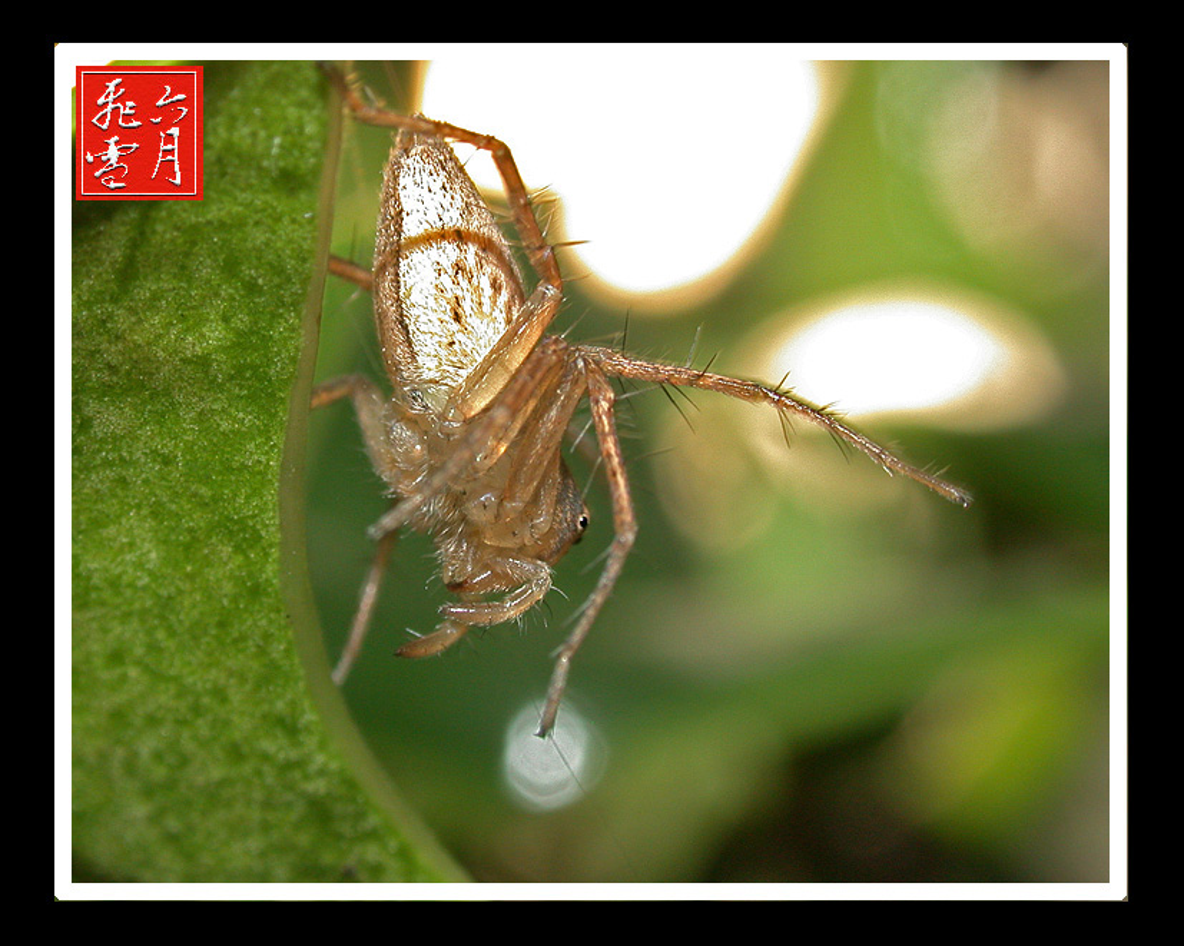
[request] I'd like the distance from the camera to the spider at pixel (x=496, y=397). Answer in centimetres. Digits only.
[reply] 2.2
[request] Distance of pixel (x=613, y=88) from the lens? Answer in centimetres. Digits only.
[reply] 2.8
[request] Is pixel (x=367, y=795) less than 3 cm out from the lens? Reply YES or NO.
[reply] YES
